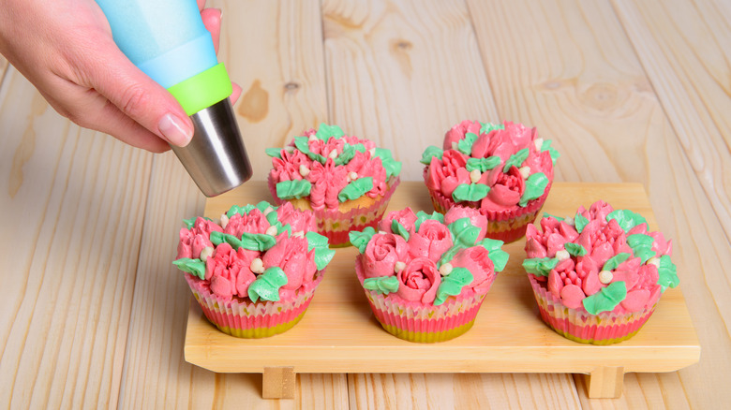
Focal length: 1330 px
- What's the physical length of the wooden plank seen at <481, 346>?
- In the real world, the longest dimension of the wooden plank seen at <481, 346> is about 9.6 inches.
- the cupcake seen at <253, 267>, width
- The real width of the cupcake seen at <253, 267> is roughly 2.9 inches.
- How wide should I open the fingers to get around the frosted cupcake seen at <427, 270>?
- Edge to edge, the frosted cupcake seen at <427, 270> spans 2.8 inches.
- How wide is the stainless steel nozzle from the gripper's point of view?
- A grasp on the stainless steel nozzle requires a jaw opening of about 1.3 inches.
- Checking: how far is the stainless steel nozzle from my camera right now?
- The camera is separated from the stainless steel nozzle by 24.6 inches.
